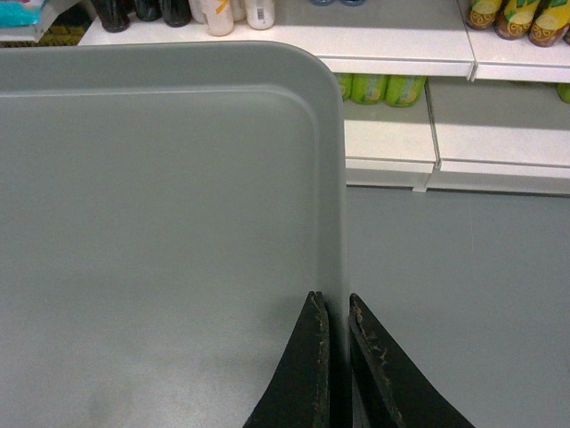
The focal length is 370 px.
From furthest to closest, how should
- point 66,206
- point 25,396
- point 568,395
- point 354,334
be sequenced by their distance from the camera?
point 568,395
point 66,206
point 25,396
point 354,334

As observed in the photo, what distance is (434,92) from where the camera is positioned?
3.603ft

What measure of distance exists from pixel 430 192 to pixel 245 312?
1.09 m

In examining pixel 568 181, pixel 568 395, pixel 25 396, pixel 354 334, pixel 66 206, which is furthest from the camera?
pixel 568 181

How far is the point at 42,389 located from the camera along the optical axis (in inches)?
3.94

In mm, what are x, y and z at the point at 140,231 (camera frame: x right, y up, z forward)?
(-48, -6, 124)

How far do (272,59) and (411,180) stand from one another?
991mm

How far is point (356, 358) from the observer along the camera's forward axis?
0.08 meters

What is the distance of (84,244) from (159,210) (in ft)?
0.09

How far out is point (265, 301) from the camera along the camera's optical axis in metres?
0.11

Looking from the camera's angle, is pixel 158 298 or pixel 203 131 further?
pixel 203 131

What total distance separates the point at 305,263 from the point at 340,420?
0.151 feet

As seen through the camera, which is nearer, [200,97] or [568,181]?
[200,97]

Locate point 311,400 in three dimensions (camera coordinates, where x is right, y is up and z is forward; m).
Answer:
(0.005, -0.032, 0.063)

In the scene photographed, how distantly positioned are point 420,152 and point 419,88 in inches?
7.53

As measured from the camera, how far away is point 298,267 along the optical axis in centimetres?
11.6

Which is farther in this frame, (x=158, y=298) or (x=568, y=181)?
(x=568, y=181)

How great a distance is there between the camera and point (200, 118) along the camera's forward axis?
14.0 centimetres

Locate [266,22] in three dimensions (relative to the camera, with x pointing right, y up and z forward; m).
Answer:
(-0.042, 0.442, 0.857)

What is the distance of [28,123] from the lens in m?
0.15

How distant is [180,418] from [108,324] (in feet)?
0.11

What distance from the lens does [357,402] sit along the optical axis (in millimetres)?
76

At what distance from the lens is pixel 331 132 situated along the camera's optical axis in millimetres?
133
